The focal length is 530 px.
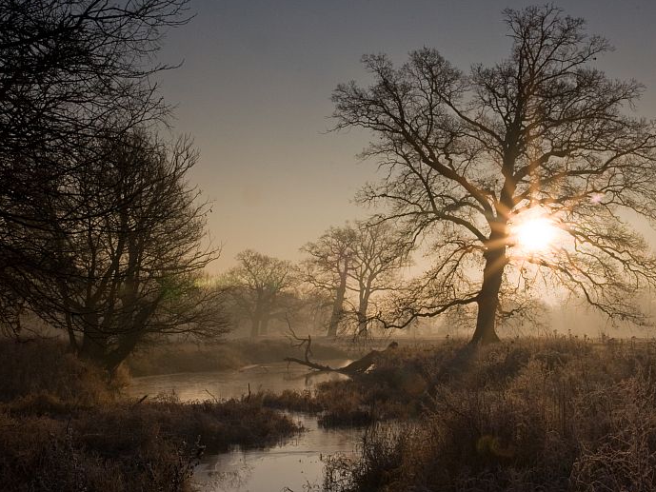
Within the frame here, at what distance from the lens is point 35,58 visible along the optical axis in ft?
16.1

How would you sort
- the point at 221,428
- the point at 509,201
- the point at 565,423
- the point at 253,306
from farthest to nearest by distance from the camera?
1. the point at 253,306
2. the point at 509,201
3. the point at 221,428
4. the point at 565,423

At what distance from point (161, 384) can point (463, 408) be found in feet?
55.2

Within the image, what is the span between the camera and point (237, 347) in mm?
33924

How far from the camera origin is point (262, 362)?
108 ft

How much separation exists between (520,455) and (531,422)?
528 millimetres

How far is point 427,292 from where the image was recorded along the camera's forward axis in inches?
750

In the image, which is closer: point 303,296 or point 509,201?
point 509,201

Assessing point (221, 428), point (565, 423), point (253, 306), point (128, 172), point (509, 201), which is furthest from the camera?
point (253, 306)

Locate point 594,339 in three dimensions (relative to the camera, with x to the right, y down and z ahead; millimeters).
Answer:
(9262, 3242, 18143)

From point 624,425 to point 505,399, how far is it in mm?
1824

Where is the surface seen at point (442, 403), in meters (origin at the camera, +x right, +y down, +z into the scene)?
(1.71, 2.36, 7.86)

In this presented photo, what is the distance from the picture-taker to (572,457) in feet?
20.2

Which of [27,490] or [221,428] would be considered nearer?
[27,490]

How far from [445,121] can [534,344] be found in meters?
8.12

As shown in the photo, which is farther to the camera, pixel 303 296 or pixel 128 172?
pixel 303 296

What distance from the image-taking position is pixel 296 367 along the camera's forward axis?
2909cm

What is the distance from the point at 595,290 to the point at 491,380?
635cm

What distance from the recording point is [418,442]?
7.68m

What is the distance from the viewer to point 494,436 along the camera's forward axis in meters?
7.05

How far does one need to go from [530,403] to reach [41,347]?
573 inches

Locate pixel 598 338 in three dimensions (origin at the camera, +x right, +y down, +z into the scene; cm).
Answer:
(928, 317, 1791)

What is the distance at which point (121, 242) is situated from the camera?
1469 centimetres
